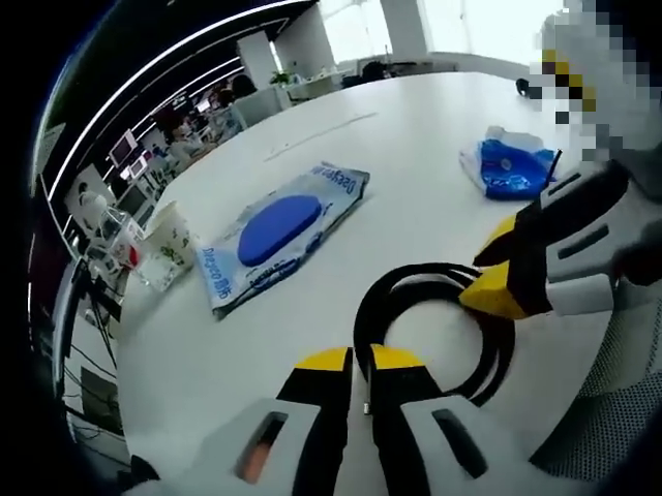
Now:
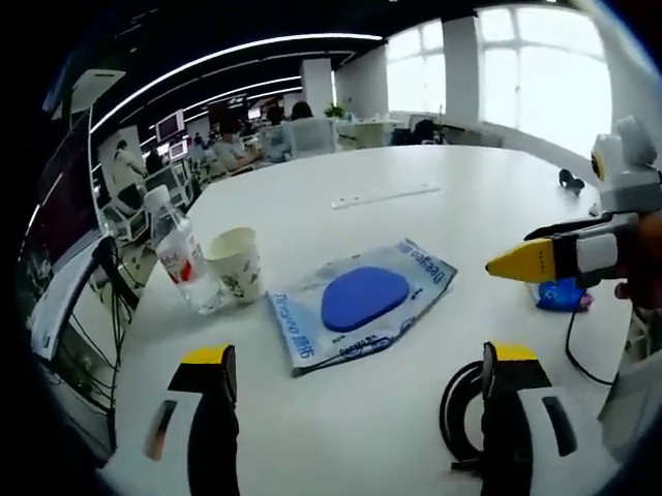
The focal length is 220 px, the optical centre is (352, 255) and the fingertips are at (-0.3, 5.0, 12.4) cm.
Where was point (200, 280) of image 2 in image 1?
[146, 260]
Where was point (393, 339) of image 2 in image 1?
[301, 259]
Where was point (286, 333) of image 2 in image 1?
[208, 280]
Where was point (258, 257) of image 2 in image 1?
[183, 221]
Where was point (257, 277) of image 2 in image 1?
[188, 240]
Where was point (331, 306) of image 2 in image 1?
[245, 244]
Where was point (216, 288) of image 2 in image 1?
[167, 265]
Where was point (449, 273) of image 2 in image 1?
[360, 179]
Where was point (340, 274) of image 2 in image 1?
[257, 213]
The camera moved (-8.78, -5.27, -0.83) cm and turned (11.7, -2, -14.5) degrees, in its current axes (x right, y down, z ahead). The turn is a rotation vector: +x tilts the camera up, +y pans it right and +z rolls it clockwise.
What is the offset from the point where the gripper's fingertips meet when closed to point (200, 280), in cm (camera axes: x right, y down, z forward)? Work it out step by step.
Same point in image 1: (146, 260)
Lens distortion: too large to triangulate
Estimated depth: about 21.9 cm
Right of the camera: about -18.6 cm
Down from the camera: about 3.1 cm
From the fingertips = (right, down, depth) - fingertips = (-18.6, 3.1, 21.9) - (-0.3, 5.0, 12.4) = (-18.3, -1.9, 9.5) cm
If I closed now, would that point be between the fingertips? no
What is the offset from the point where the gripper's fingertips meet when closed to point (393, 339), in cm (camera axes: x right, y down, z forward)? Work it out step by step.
Same point in image 1: (301, 259)
Lens distortion: small
With the camera's turn undone = (301, 259) rotated by (-11.7, 2, 14.5) degrees = (303, 292)
Disparity in x = 303 - 393 = -90 px
Pixels from centre = 303 - 352 = -49 px
Depth = (focal length * move right - pixels from centre * move ahead) / disparity = (220 * (-8.78) - (-49) * (-0.83)) / (-90) = (-1931.6 - 40.67) / (-90) = -1972.27 / (-90) = 21.9 cm
Right of the camera: about 4.3 cm
Down from the camera: about 8.9 cm
From the fingertips = (right, down, depth) - fingertips = (4.3, 8.9, 21.9) - (-0.3, 5.0, 12.4) = (4.6, 3.9, 9.5) cm
If I closed now, would that point be between the fingertips? no
